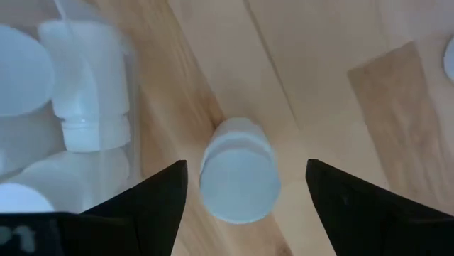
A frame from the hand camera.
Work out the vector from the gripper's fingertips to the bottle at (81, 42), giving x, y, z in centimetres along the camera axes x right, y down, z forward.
(-8.7, -6.5, 0.9)
